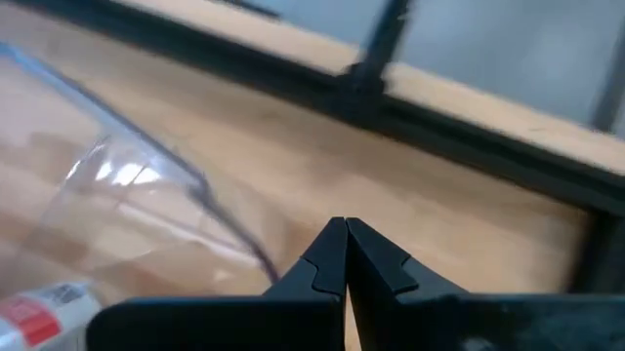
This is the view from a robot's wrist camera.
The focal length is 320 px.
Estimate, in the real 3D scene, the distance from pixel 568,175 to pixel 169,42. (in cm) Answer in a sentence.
Pixel 568,175 and pixel 169,42 are 23.8 cm apart.

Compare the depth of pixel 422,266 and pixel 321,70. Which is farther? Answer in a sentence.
Seen from the camera, of pixel 422,266 and pixel 321,70 the further one is pixel 321,70.

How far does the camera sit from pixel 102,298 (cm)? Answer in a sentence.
Pixel 102,298 appears at a camera distance of 18.9 cm.

